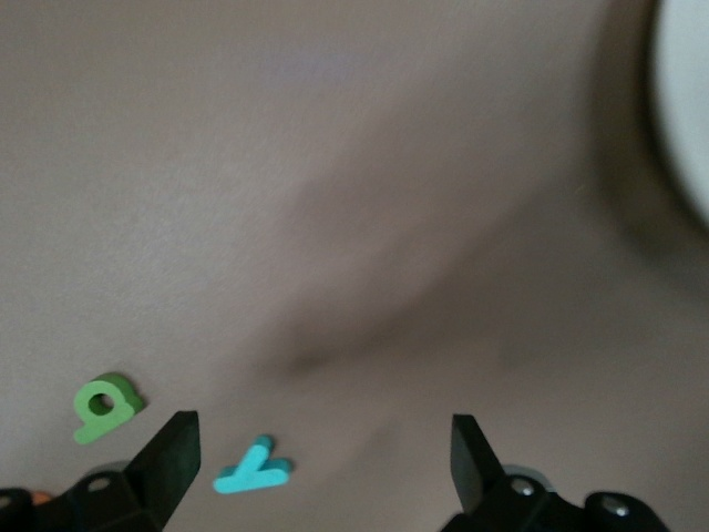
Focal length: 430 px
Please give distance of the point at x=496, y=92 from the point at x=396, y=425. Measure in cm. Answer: 15.7 cm or so.
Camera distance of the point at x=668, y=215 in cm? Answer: It's roughly 18.6 cm from the lens.
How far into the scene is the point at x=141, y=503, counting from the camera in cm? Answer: Looks like 11.1 cm.
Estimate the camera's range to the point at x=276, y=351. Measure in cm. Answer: 19.9 cm.
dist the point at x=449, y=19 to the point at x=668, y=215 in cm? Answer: I get 12.7 cm.
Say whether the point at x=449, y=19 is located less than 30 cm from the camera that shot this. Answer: yes
